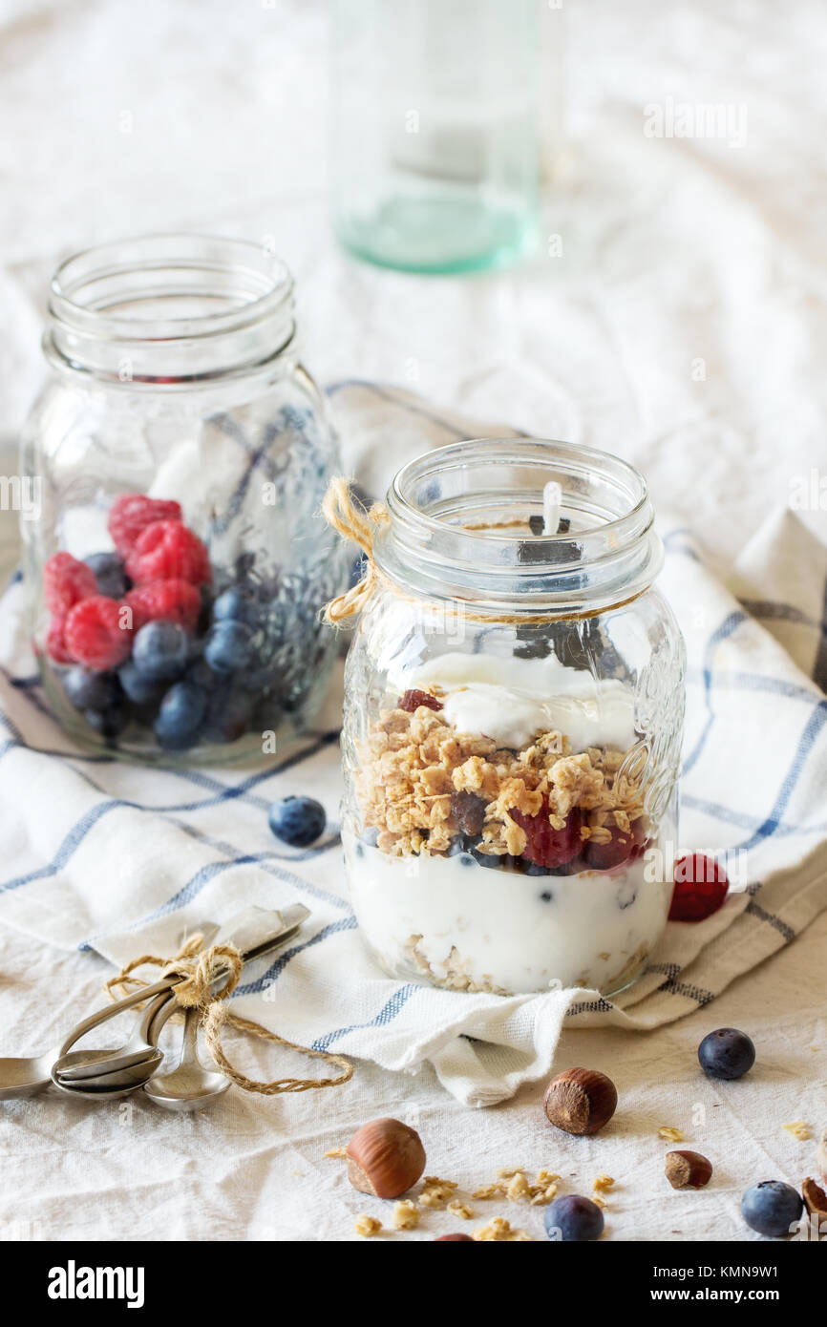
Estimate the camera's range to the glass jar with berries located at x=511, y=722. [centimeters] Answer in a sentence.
I'd estimate 49.3 cm.

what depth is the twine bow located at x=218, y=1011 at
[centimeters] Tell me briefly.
49.9 cm from the camera.

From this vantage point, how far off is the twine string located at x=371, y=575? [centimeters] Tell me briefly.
Somewhere near 52.3 cm.

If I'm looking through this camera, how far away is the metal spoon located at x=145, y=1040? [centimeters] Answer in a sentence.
The metal spoon located at x=145, y=1040 sits about 49.5 cm away.

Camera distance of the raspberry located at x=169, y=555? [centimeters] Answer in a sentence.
The camera is 59.3 cm from the raspberry located at x=169, y=555.

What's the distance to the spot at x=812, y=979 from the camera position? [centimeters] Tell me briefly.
Maybe 53.0 cm.

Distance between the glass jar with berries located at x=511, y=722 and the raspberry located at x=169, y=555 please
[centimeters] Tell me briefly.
13.9 cm or so.

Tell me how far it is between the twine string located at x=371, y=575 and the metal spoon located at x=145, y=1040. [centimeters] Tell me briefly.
Best guess: 12.0 cm.

